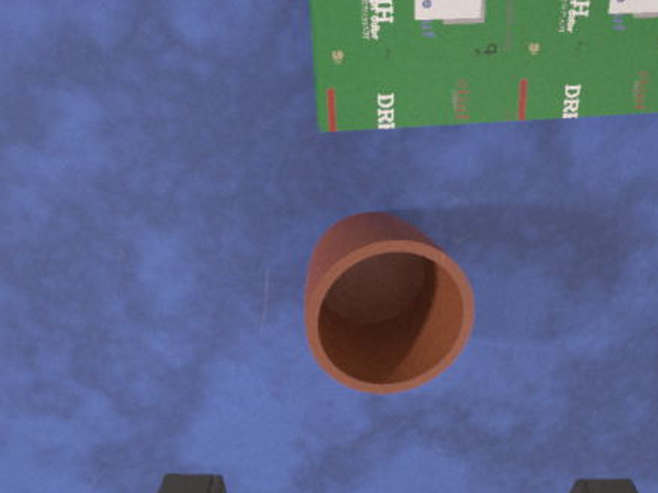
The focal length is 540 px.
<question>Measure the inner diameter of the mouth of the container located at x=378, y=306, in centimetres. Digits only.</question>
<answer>4.1</answer>
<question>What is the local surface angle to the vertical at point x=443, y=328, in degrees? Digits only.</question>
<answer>3</answer>
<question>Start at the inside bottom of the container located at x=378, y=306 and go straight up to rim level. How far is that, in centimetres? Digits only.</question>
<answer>3.2</answer>
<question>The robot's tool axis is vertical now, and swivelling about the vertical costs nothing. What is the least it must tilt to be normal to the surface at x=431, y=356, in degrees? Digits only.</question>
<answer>88</answer>
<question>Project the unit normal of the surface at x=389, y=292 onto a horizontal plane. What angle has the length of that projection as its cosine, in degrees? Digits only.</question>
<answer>90</answer>
